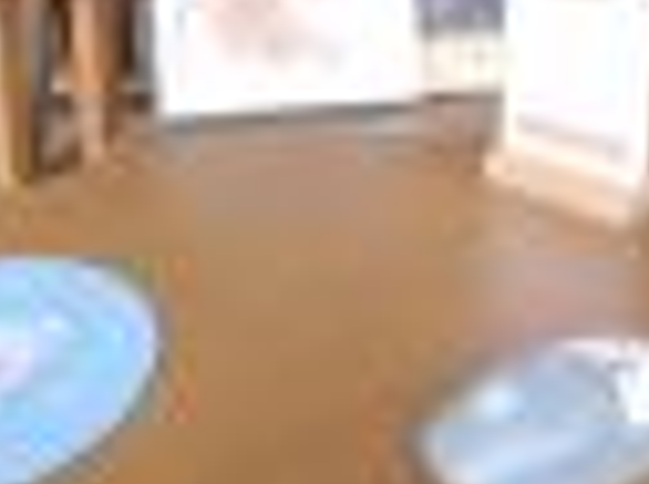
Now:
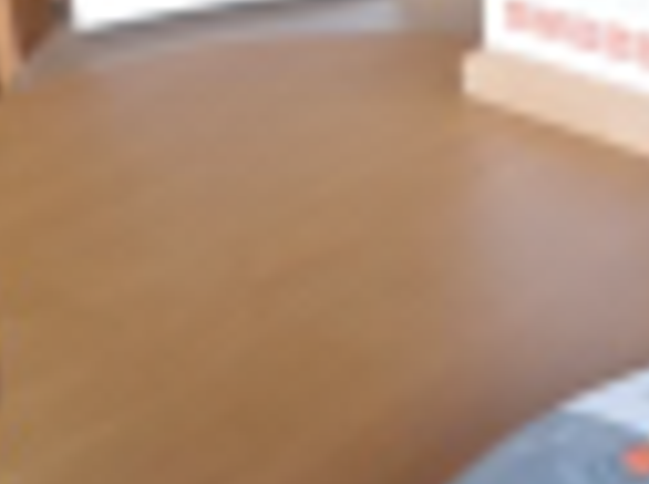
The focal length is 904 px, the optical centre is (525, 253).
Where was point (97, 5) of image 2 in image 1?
[180, 101]
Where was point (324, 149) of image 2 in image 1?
[387, 208]
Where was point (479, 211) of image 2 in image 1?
[494, 251]
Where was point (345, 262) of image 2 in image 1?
[404, 275]
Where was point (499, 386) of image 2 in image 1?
[504, 345]
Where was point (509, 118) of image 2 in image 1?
[515, 196]
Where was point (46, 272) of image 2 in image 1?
[192, 270]
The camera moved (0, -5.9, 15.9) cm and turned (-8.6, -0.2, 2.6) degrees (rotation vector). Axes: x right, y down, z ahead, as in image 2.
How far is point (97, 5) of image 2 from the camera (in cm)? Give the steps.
Match in image 1: (180, 101)
Lens distortion: too large to triangulate
Depth ≈ 68.7 cm
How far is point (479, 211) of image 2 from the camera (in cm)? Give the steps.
Match in image 1: (494, 251)
Lens distortion: small
Without the rotation = (494, 251) rotated by (8.6, 0.2, -2.6) degrees = (494, 116)
Disparity in y = 116 − 211 = -95 px
Pixels from centre = 116 − 253 = -137 px
Depth = (focal length × move down − pixels from centre × move ahead) ÷ disparity = (904 × (-5.9) − (-137) × 15.9) ÷ (-95) = (-5333.6 − (-2178.3)) ÷ (-95) = -3155.3 ÷ (-95) = 33.2 cm
